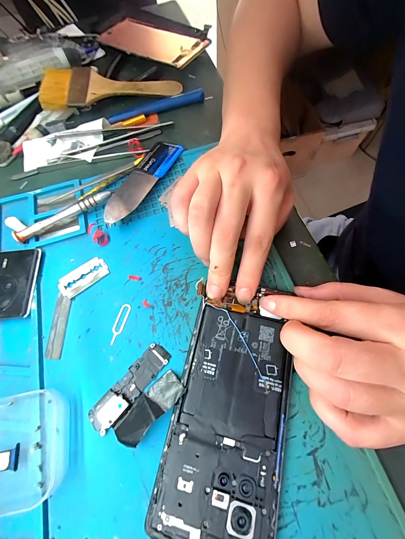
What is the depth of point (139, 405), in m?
0.16
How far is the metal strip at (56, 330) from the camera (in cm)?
19.2
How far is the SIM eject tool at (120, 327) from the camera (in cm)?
19.2
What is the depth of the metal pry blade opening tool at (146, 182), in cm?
23.9
